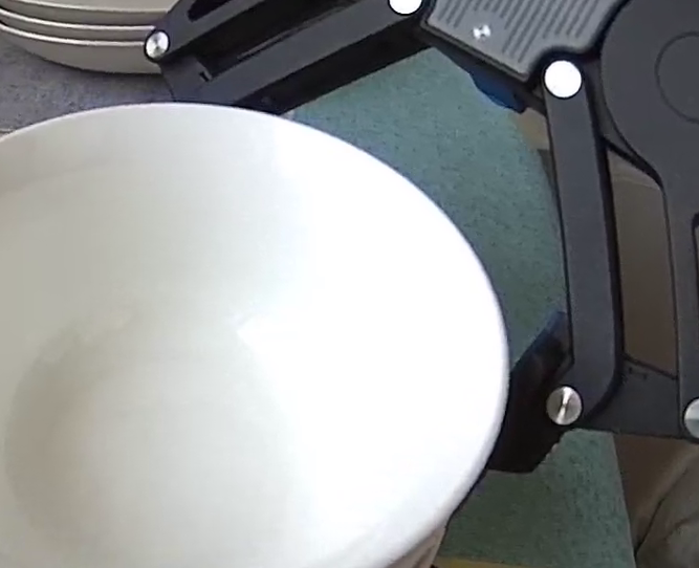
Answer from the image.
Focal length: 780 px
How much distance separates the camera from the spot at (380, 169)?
5.9 inches.
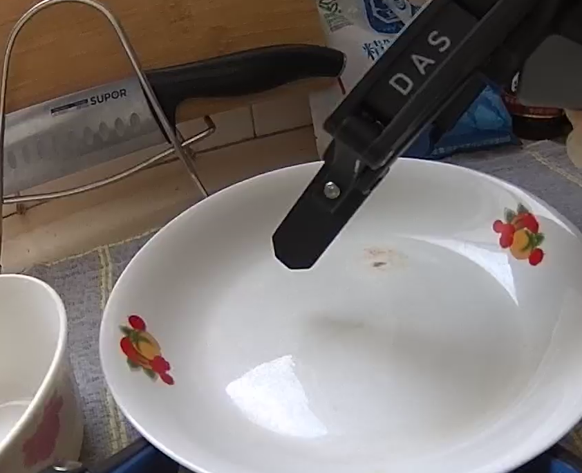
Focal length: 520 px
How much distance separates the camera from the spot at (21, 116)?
10.7 inches.
